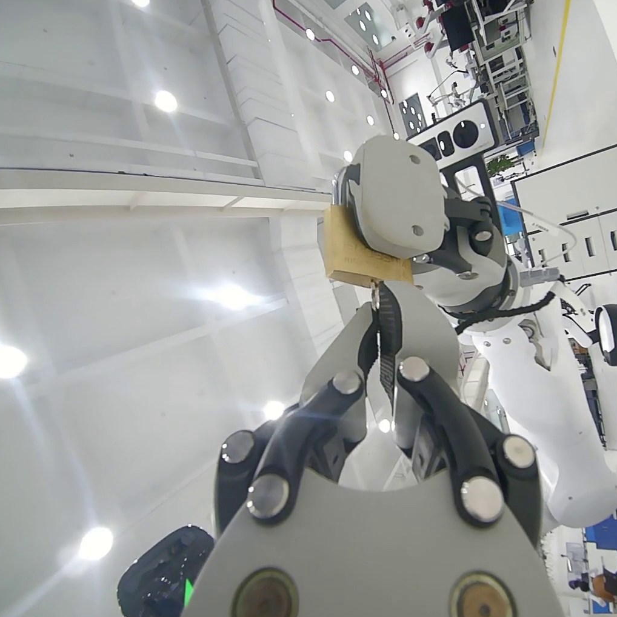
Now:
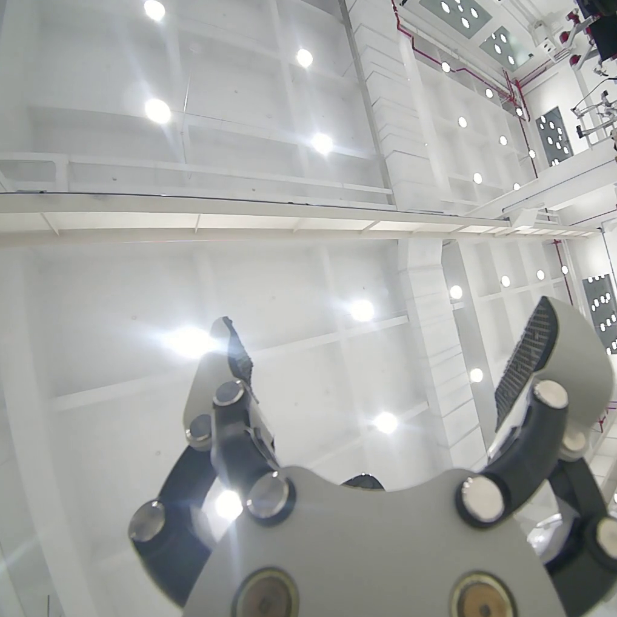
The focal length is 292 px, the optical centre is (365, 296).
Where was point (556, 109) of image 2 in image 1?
[415, 95]
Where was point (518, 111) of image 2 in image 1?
[383, 93]
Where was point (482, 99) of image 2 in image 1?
[349, 75]
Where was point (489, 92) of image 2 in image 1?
[355, 69]
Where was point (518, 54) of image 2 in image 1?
[382, 35]
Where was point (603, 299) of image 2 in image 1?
hidden
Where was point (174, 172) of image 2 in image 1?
out of view
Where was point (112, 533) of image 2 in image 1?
out of view
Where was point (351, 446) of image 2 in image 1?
hidden
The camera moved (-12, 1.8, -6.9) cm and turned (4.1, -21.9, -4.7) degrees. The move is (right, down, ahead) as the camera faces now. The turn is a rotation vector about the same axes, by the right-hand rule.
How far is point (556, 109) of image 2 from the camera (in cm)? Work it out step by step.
In image 1: (415, 95)
Lens distortion: too large to triangulate
Depth by eye ≈ 654.6 cm
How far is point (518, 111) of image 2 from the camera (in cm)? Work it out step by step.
In image 1: (383, 93)
Lens distortion: small
With the camera's turn undone = (383, 93) rotated by (-4.1, 21.9, 4.7) degrees = (518, 109)
Disparity in y = 109 − 111 = -2 px, too small to triangulate
Depth by eye ≈ 710.7 cm
